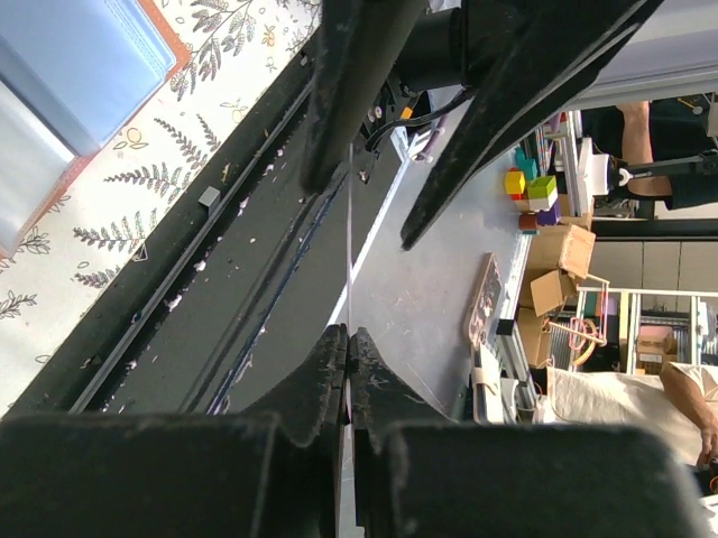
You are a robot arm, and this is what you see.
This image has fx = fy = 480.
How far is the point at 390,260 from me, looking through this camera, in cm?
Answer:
45.9 cm.
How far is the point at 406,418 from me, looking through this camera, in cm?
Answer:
7.9 cm.
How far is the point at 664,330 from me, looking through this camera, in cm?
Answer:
388.2 cm.
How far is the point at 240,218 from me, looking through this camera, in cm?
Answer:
29.5 cm.
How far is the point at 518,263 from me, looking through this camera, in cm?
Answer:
88.1 cm.
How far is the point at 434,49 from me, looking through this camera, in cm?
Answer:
40.5 cm.
